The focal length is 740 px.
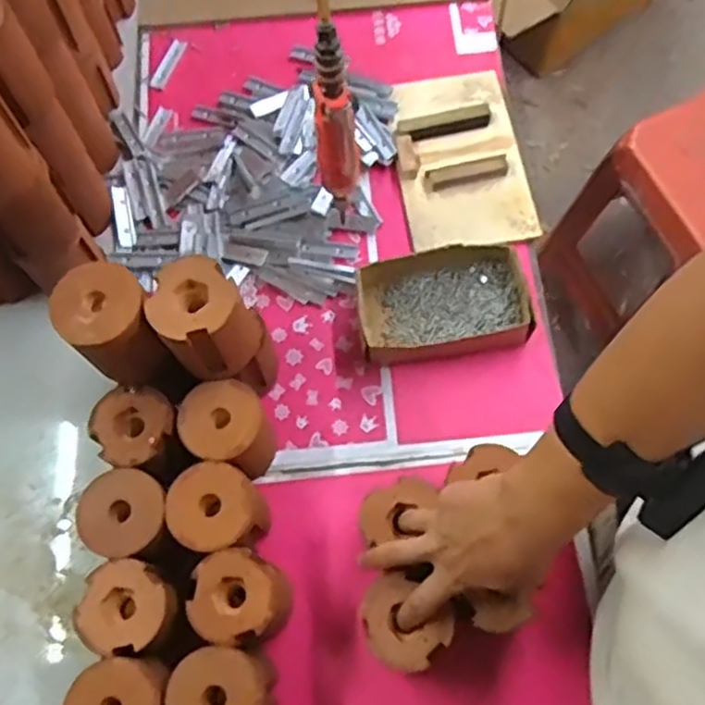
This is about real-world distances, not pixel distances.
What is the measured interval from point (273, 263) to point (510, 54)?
98.7 cm

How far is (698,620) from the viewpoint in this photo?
1.225 feet

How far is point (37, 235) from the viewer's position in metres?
0.718

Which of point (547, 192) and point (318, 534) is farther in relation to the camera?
point (547, 192)

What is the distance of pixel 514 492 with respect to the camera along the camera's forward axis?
0.511 m

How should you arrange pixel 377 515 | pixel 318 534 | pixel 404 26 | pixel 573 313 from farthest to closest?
pixel 573 313
pixel 404 26
pixel 318 534
pixel 377 515

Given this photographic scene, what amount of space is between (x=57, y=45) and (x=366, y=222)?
0.359 m

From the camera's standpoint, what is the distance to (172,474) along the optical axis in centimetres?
66.1

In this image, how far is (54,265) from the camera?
0.760m

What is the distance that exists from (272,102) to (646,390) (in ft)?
2.057

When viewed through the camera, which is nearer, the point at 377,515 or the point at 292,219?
the point at 377,515

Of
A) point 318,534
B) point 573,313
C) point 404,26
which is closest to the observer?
point 318,534

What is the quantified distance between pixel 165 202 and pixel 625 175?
2.262ft

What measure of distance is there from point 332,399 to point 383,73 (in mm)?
409

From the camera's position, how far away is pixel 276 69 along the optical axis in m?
0.931

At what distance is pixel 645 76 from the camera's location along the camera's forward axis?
1.611 m

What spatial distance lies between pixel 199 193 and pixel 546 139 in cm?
102.5

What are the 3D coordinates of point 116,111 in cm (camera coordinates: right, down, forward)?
(-28.3, -28.8, 88.0)

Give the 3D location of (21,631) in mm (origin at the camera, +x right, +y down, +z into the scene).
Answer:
(-311, 262, 692)

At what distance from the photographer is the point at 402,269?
0.805 metres

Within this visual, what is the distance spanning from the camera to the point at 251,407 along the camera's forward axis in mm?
677

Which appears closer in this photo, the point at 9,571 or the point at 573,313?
the point at 9,571

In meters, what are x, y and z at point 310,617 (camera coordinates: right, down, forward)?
(-0.039, 0.247, 0.686)
